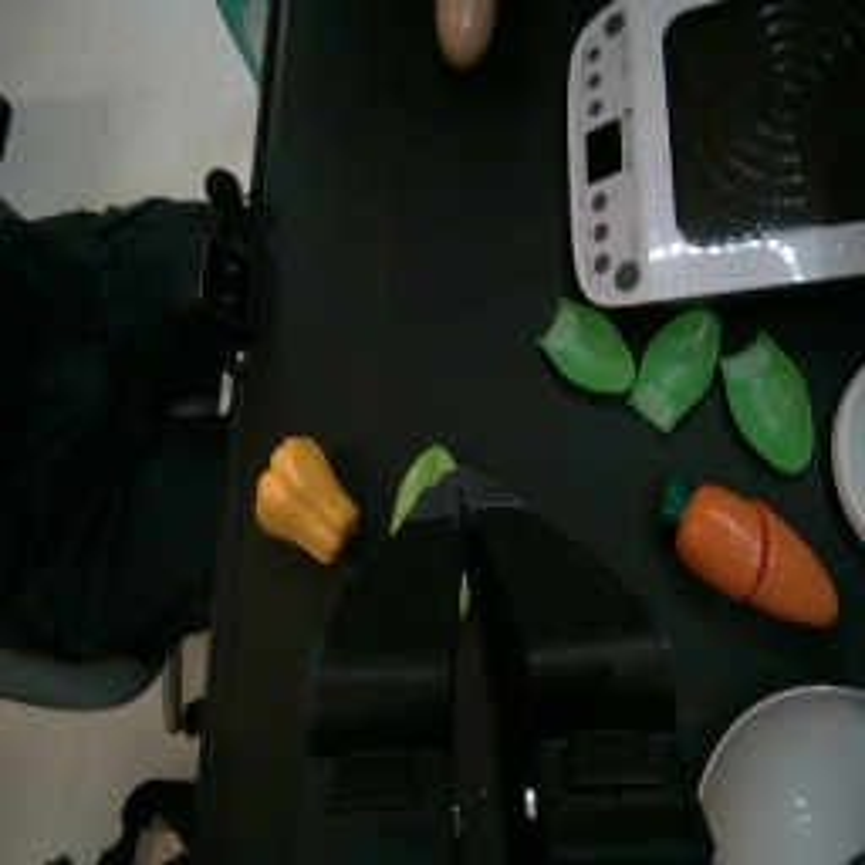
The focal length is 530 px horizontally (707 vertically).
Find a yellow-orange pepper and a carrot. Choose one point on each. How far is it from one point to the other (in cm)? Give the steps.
Yellow-orange pepper: at (305, 495), depth: about 32.1 cm
Carrot: at (755, 555), depth: about 23.8 cm
Difference across the image: about 22.3 cm
Depth difference = 32.1 - 23.8 = 8.3 cm
Straight-line distance = sqrt(difference across the image^2 + depth difference^2) = sqrt(22.3^2 + 8.3^2) = 23.8 cm
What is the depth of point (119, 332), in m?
0.54
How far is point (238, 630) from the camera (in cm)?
35.2
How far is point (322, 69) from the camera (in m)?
0.45
